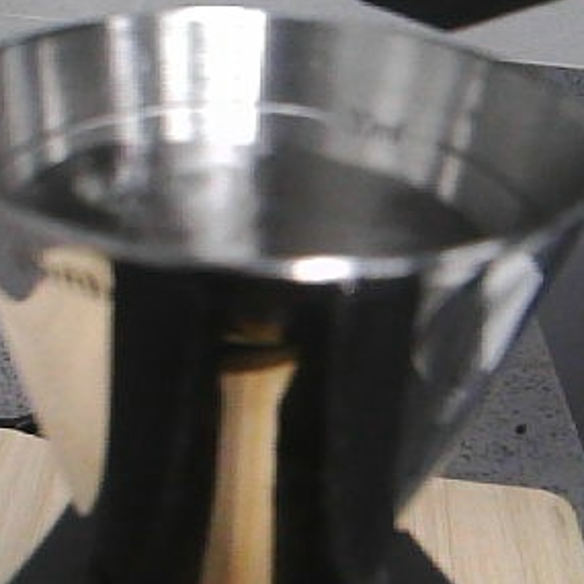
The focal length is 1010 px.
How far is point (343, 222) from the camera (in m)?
0.102
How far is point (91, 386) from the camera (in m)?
0.063
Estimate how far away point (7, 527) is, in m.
0.293
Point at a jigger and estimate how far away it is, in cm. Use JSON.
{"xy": [265, 236], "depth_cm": 10.1}
